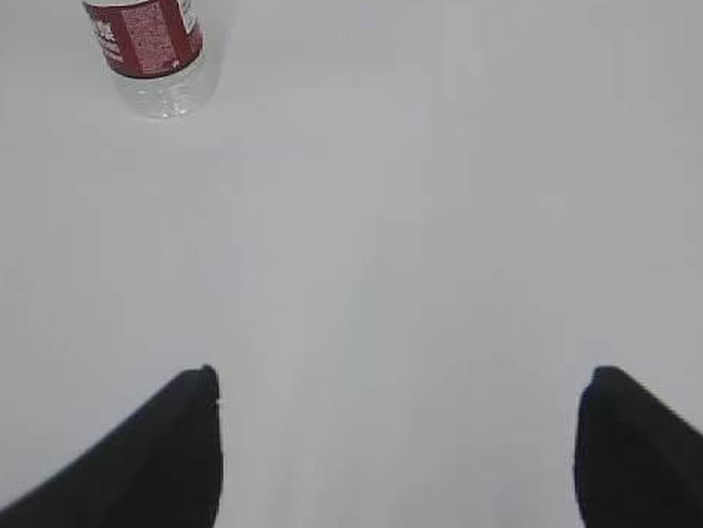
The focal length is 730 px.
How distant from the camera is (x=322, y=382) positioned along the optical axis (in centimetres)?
37.0

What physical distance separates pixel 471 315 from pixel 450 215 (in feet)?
0.229

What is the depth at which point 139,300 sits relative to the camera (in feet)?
1.340

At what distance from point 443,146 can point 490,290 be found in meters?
0.112

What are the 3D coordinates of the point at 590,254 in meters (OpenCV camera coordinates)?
(0.134, -0.005, 0.401)

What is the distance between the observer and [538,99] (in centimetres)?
47.9

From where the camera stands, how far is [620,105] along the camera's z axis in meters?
0.469

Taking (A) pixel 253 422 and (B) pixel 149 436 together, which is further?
(A) pixel 253 422

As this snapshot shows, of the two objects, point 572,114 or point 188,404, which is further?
point 572,114

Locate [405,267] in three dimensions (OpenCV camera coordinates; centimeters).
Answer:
(3.0, 0.2, 40.6)

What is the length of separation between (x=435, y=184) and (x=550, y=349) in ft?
0.418

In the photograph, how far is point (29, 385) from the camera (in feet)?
1.255

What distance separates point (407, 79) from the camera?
50.0cm

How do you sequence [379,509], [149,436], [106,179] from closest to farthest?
[149,436] → [379,509] → [106,179]

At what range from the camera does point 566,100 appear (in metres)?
0.475

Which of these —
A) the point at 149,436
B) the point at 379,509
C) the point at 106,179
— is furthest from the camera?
the point at 106,179

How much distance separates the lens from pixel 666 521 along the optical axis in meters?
0.085

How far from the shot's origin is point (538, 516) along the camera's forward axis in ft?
1.056

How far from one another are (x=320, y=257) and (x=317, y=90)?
14.3 centimetres

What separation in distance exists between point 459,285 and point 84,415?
20.0 cm

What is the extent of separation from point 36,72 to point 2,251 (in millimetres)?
159

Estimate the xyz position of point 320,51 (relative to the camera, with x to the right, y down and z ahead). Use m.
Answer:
(-0.022, -0.153, 0.524)

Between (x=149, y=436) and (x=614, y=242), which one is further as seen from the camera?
(x=614, y=242)
